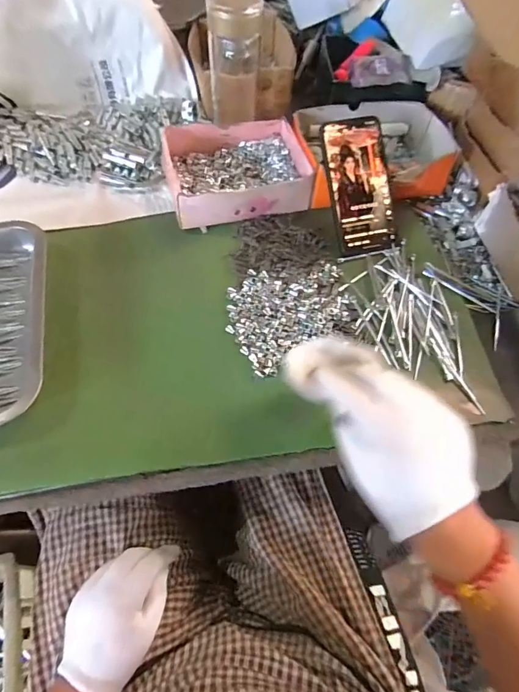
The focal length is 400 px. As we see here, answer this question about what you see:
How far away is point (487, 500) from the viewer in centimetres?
90.2

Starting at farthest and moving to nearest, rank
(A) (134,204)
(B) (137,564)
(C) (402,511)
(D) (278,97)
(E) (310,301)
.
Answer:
(D) (278,97) → (A) (134,204) → (E) (310,301) → (B) (137,564) → (C) (402,511)

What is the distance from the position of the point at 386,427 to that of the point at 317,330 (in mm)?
176

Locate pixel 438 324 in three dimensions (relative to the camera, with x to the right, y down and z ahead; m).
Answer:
(0.196, -0.024, 0.439)

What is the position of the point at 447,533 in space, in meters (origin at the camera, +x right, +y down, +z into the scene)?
(0.129, 0.128, 0.273)

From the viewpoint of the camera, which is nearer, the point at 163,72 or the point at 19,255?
the point at 19,255

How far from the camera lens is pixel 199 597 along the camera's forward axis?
0.453 meters

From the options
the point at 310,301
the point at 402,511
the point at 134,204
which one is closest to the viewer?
the point at 402,511

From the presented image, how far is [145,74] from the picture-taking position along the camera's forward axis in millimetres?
636

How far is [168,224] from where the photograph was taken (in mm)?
520

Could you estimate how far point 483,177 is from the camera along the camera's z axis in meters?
0.529

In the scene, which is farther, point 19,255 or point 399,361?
point 19,255

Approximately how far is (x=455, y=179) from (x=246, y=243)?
32.1cm

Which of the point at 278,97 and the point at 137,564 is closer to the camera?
the point at 137,564

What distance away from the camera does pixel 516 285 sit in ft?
1.482

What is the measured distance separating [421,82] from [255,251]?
359 millimetres

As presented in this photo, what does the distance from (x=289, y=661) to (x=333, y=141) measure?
0.539 meters

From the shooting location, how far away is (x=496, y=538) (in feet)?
0.887

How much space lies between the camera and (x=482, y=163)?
20.88 inches

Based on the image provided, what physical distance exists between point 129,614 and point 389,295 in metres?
0.414

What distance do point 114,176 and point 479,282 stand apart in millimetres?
498

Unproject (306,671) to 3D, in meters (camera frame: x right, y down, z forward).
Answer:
(0.040, 0.277, 0.340)

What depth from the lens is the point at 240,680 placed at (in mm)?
324
